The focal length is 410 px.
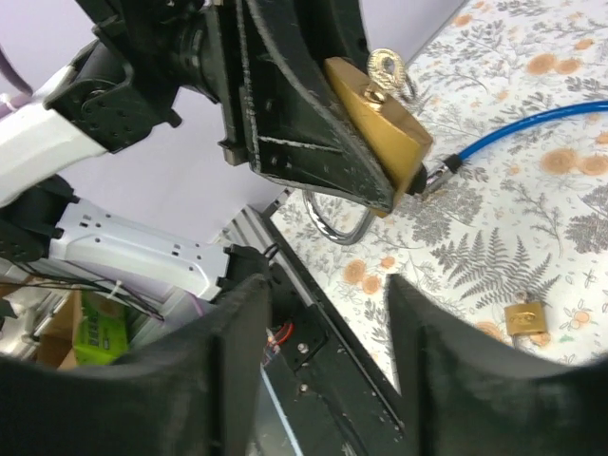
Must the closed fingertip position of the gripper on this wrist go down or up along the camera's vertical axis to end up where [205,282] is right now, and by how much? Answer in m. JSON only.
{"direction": "down", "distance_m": 0.049}

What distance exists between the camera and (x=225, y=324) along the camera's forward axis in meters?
0.096

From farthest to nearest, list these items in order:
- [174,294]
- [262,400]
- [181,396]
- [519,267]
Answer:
[174,294], [262,400], [519,267], [181,396]

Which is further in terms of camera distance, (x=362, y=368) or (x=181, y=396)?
(x=362, y=368)

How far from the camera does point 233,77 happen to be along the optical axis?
211 mm

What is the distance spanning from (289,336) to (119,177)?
0.427 m

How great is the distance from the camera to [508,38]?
64.0cm

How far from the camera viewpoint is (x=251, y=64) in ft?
0.641

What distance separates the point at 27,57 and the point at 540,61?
0.746 meters

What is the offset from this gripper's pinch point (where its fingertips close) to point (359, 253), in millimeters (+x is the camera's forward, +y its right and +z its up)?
(469, 76, -18)

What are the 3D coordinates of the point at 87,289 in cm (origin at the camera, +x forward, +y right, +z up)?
(80.5, -41.2, -11.7)

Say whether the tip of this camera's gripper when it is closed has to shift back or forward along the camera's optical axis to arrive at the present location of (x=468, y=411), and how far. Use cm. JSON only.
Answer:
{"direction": "back", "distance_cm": 9.1}

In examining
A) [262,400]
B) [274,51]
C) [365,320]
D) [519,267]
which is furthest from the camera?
[262,400]

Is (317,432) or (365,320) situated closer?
(317,432)

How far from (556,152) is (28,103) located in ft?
1.806

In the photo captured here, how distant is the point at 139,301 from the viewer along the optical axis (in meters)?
0.858

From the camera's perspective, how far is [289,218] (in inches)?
30.34

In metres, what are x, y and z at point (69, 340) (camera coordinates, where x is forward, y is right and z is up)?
(0.978, -0.543, -0.262)

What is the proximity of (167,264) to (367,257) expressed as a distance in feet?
0.899

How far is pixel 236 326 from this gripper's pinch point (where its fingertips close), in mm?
57

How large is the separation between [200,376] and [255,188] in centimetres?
82.2

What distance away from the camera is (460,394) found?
0.201ft

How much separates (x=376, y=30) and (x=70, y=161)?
2.170 feet

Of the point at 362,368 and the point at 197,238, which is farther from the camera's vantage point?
the point at 197,238

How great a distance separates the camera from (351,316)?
22.30 inches

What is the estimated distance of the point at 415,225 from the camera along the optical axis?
0.573 m

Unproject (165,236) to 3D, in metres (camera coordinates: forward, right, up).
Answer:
(0.523, -0.172, -0.010)
